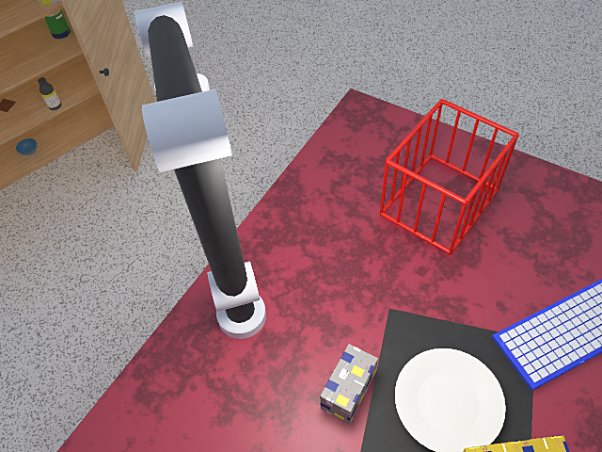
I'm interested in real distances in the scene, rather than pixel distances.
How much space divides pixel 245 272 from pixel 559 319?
2.194 feet

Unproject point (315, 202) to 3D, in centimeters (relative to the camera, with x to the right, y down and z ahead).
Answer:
(3.6, -5.7, 144.0)

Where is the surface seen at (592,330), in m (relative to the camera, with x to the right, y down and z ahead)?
(0.602, 0.215, 1.199)

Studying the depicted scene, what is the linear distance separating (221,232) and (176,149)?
9.43 inches

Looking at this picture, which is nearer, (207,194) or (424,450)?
(207,194)

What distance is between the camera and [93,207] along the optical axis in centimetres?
229.7

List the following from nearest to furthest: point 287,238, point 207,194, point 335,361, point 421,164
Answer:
point 207,194 < point 335,361 < point 287,238 < point 421,164

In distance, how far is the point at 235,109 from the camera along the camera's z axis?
2.583 m

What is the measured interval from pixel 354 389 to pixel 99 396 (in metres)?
1.092

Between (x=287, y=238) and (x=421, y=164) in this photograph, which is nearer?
(x=287, y=238)

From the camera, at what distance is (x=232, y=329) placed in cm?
121.4

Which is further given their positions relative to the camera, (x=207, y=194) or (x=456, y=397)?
(x=456, y=397)

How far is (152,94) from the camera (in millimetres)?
2570

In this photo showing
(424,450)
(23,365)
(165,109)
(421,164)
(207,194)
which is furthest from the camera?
(23,365)

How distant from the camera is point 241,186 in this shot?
232.4 cm

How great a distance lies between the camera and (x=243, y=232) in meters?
1.398

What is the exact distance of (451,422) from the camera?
3.654 feet

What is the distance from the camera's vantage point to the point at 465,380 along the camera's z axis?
1.159 metres

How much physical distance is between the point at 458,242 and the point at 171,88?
835mm

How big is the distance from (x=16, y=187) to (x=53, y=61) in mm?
548

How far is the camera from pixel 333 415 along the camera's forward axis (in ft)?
3.719

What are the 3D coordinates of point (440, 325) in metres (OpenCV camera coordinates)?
(0.298, 0.211, 1.235)

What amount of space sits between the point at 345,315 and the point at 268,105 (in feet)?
5.038
